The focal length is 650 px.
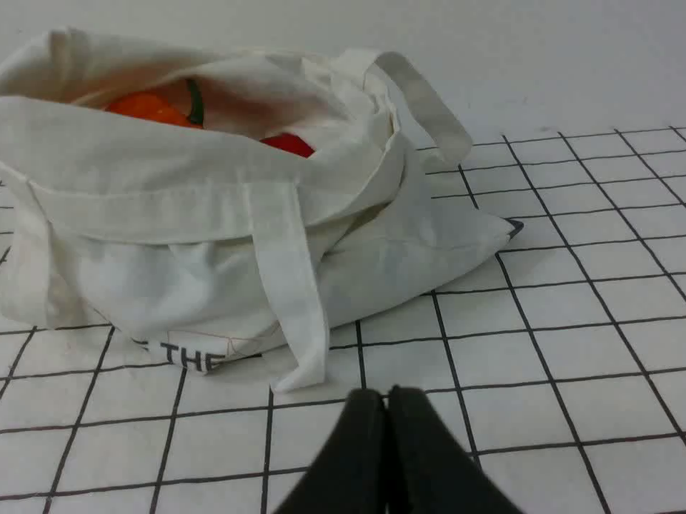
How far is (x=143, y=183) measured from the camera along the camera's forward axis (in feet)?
0.960

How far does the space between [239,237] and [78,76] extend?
13.6 centimetres

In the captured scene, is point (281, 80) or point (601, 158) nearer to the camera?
point (281, 80)

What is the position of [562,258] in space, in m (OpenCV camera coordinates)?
(0.141, 0.001, 0.412)

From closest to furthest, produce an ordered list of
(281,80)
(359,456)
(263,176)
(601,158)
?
1. (359,456)
2. (263,176)
3. (281,80)
4. (601,158)

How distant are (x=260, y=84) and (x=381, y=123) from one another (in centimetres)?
8.6

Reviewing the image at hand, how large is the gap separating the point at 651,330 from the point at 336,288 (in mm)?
177

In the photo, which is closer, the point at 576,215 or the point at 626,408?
the point at 626,408

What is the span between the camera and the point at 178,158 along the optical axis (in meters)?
0.292

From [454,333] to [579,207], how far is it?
0.159 m

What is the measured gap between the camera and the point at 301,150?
38.1 cm

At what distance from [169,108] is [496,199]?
236mm

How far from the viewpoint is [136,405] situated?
33.4 cm

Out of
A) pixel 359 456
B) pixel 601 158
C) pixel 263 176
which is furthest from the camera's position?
pixel 601 158

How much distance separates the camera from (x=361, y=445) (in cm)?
9.2

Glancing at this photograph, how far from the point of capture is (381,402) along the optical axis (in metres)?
0.107

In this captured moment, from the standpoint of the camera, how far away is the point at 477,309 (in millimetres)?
380

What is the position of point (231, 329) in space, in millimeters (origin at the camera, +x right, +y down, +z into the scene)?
(-54, 35, 314)

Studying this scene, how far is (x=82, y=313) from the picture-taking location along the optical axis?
377 millimetres

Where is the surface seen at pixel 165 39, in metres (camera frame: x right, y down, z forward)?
(-0.132, -0.162, 0.493)

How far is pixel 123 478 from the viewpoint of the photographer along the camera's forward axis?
300 mm

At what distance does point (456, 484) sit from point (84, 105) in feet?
1.092
